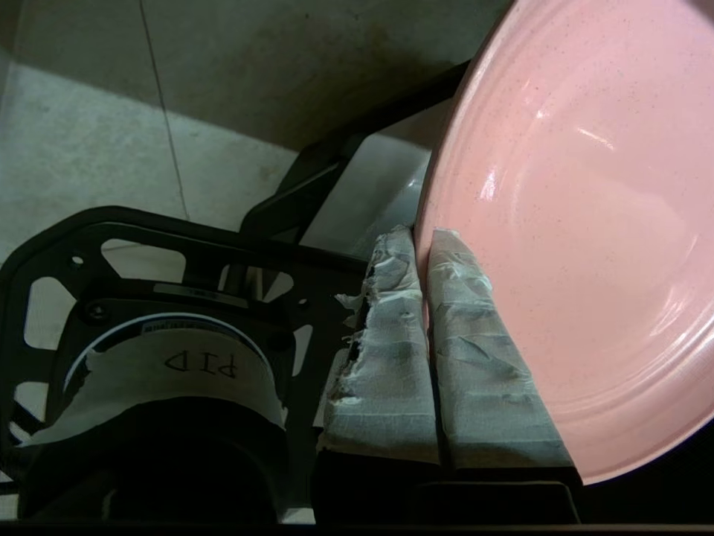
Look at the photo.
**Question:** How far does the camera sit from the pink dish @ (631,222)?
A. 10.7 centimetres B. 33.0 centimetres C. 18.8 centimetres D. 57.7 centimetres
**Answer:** C. 18.8 centimetres

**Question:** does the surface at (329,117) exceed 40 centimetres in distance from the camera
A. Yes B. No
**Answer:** A. Yes

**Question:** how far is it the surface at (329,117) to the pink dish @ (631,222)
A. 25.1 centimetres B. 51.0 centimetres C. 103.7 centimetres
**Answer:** B. 51.0 centimetres

